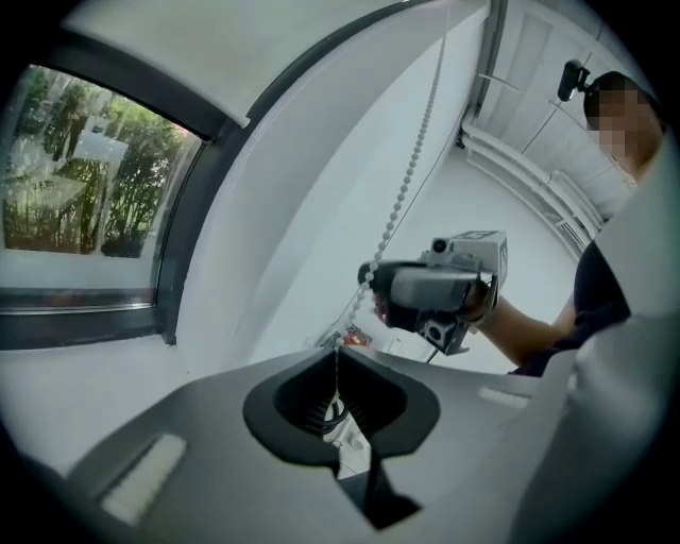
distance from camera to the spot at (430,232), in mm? Approximately 1455 mm.
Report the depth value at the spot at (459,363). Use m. Approximately 1.28 m.
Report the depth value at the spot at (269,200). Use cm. Approximately 22 cm.
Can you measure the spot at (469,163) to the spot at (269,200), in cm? Approximately 224 cm.
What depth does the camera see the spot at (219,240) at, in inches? Approximately 10 in.
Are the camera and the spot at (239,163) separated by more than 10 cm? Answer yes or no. Yes.
